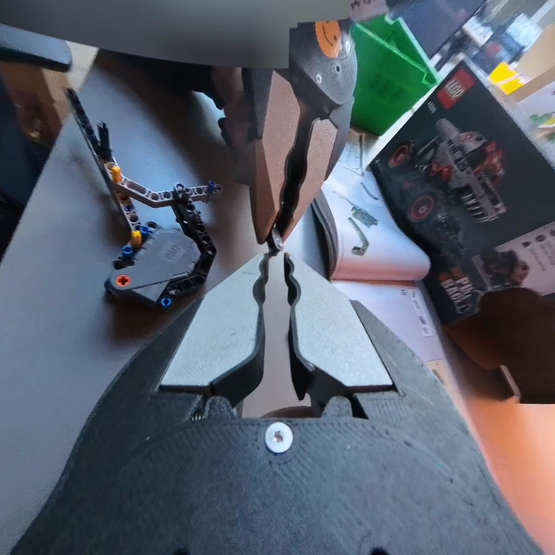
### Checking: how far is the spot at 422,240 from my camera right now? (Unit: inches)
11.5 in

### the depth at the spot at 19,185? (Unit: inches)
6.9 in

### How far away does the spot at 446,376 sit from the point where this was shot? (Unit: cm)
23.9 cm

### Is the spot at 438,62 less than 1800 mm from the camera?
No

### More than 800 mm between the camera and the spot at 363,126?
No

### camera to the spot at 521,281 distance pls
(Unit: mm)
212 mm

